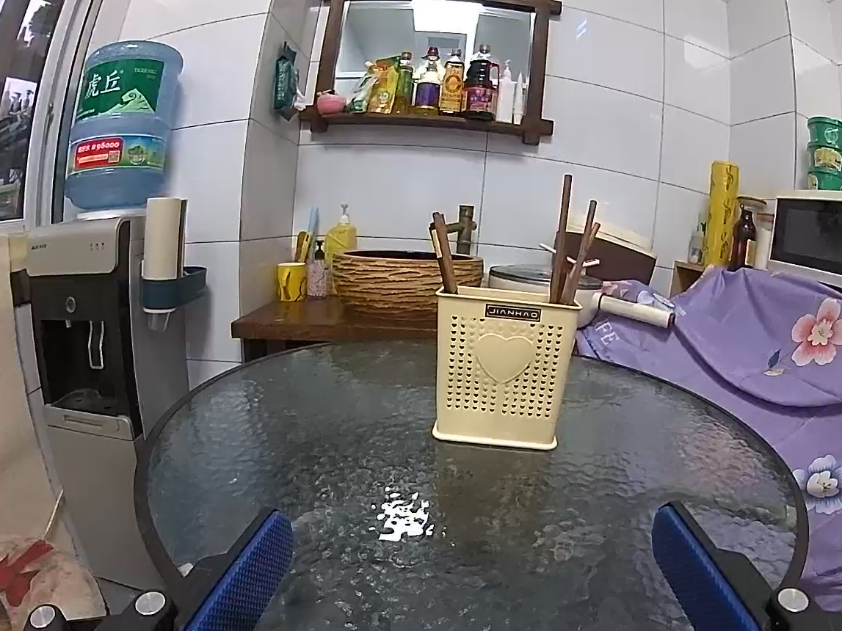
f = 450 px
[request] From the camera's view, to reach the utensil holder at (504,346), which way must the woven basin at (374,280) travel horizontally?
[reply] Right
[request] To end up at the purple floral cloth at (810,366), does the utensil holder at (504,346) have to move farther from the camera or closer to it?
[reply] Farther
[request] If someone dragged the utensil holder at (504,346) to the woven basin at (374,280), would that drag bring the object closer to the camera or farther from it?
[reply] Farther
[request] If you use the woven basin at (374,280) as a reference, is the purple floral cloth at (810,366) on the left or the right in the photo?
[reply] Right
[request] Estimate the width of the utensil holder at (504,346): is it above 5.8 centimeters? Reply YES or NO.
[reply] YES
